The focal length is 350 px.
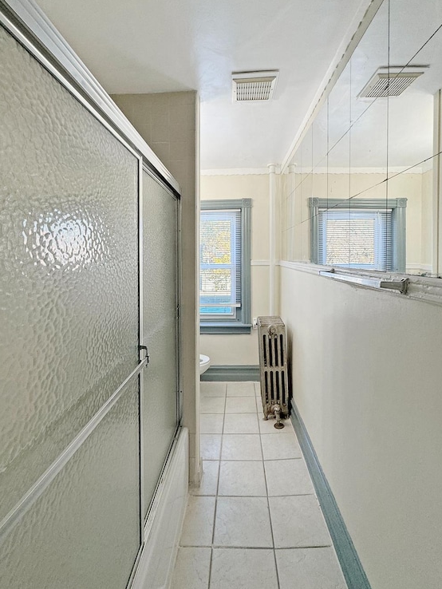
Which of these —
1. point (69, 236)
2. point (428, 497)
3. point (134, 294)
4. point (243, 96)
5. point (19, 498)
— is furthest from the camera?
point (243, 96)

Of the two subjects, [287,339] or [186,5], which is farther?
[287,339]

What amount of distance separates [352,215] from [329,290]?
0.44m

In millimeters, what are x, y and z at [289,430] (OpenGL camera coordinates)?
(532, -1053, -2747)

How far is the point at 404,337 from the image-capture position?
997mm

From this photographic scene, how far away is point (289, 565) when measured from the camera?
1542 mm

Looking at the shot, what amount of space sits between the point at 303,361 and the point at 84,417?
6.54 ft

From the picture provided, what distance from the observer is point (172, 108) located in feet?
6.54

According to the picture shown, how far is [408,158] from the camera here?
3.28 feet

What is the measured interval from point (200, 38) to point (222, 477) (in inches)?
90.6

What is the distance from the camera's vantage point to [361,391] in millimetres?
1348

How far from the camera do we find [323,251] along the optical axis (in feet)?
6.43

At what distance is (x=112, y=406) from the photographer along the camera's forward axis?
0.93m

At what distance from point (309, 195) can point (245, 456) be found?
70.3 inches

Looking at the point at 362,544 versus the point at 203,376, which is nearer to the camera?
the point at 362,544

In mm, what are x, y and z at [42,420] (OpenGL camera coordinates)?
(-304, -214, -613)

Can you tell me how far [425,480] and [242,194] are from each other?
3.28m

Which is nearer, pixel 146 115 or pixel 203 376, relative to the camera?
pixel 146 115

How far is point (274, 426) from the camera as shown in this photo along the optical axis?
2.80 m

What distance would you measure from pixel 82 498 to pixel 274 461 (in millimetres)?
1809

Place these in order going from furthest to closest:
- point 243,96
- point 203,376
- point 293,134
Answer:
point 203,376
point 293,134
point 243,96

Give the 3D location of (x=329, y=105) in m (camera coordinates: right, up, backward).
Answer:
(0.54, 0.94, -1.72)

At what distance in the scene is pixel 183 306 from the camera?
2045 millimetres
